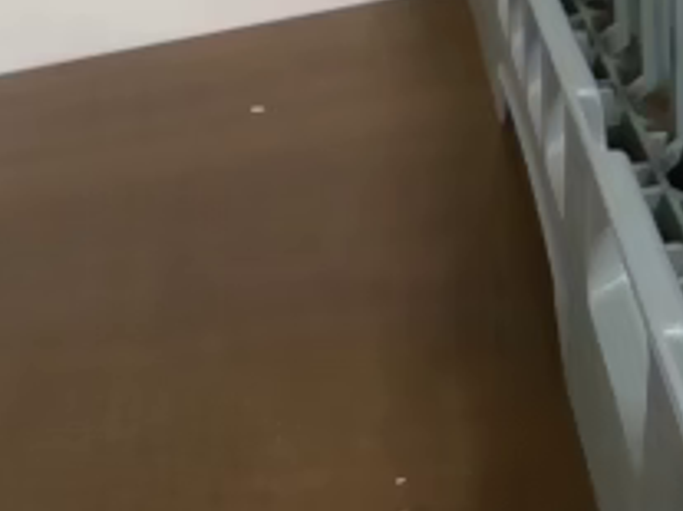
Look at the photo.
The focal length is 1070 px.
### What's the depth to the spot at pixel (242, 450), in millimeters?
345

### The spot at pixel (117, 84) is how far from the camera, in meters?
0.583

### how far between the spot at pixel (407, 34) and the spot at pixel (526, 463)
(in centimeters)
30.2

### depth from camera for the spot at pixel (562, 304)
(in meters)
0.323

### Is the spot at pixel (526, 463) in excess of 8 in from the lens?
yes

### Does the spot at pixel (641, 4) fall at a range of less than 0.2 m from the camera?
no

